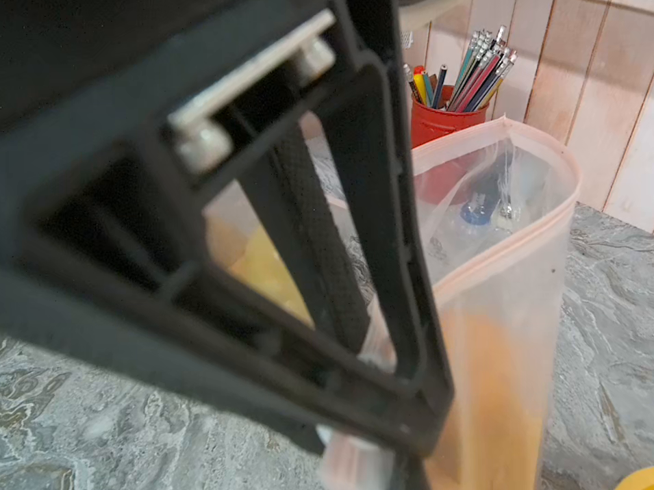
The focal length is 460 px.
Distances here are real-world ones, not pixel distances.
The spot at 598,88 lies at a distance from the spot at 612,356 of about 325 millimetres.
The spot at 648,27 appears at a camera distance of 459 millimetres.
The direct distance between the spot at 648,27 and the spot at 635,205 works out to 201 millimetres.
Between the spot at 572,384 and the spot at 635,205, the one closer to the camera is the spot at 572,384.
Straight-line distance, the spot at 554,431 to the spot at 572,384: 50 millimetres.
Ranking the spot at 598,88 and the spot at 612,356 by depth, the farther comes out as the spot at 598,88.
